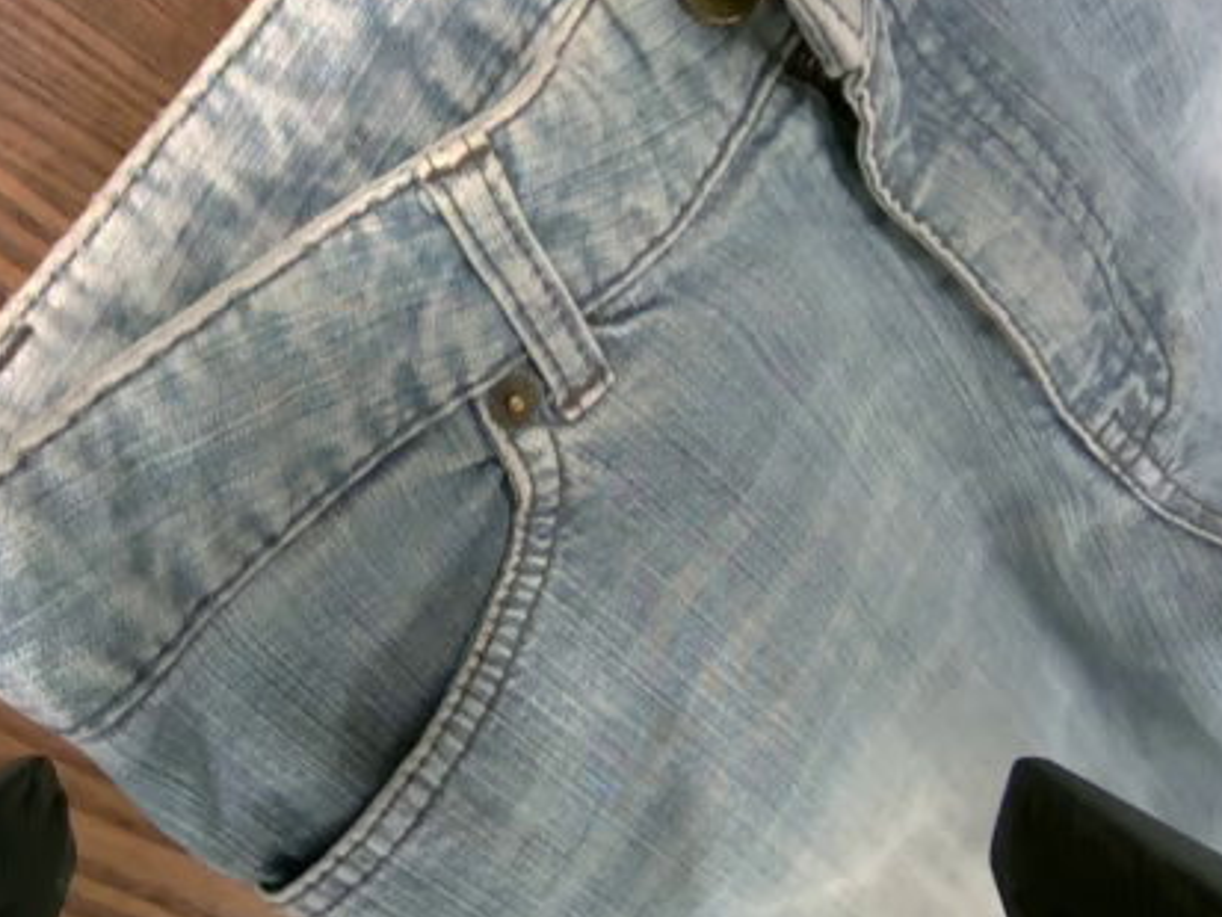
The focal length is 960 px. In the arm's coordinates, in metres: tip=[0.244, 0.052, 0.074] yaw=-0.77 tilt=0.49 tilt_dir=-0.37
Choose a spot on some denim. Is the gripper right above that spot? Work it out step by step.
Denim: pixel (989, 326)
Going straight down, the gripper lands at: (336, 556)
Error right in the image ≈ 0.160 m
Error up in the image ≈ 0.030 m
Image right, in the arm's axes = (cos(yaw), sin(yaw)) = (cos(-0.77), sin(-0.77)) = (0.718, -0.696)
Image up, in the arm's axes = (-sin(yaw), cos(yaw)) = (0.696, 0.718)
Move = error right · image right + error up · image up = 0.160 · (0.718, -0.696) + 0.030 · (0.696, 0.718) = (0.136, -0.090) m
New position = tip + move = (0.244, 0.052) + (0.136, -0.090) = (0.380, -0.038) m
Length of the move = √(0.136² + (-0.090)²) = 0.163 m
Lined up (within 0.02 m)? 0.163 ≥ 0.02, so no
